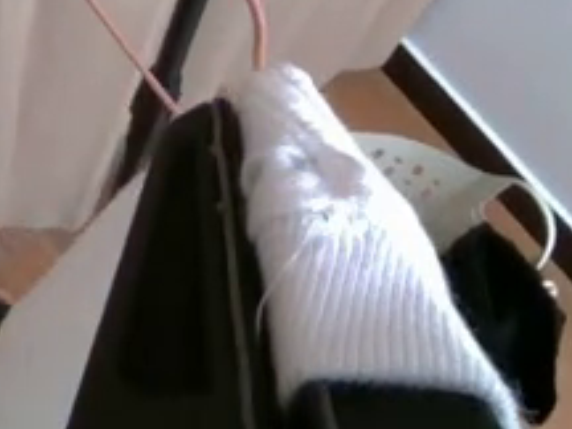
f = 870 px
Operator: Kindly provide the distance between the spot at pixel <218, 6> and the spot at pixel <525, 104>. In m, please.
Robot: ~0.76m
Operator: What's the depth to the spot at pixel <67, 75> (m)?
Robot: About 1.04m from the camera.
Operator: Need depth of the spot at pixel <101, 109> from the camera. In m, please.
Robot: I'd say 1.11m.
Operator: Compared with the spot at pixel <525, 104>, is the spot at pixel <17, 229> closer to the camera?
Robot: Yes
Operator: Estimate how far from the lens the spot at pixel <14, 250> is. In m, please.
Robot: About 1.36m.
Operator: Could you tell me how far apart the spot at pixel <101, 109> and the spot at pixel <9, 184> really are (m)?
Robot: ~0.23m
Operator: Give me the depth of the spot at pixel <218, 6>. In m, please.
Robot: Depth: 1.10m.
